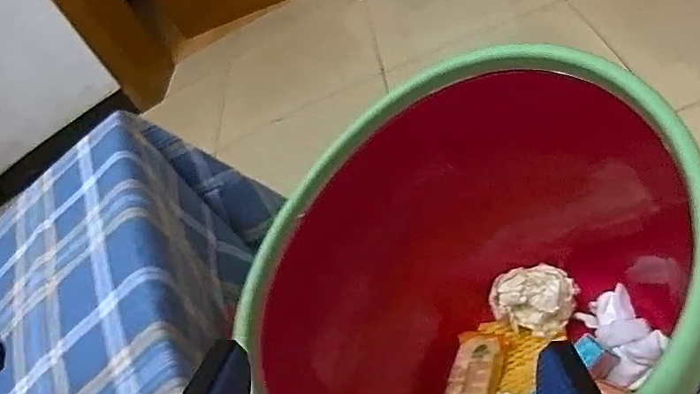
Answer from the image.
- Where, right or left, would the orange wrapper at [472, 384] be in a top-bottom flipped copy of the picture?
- right
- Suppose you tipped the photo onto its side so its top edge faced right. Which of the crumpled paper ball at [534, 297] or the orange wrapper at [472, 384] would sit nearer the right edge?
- the crumpled paper ball
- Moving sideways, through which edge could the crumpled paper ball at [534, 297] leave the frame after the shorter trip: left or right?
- right
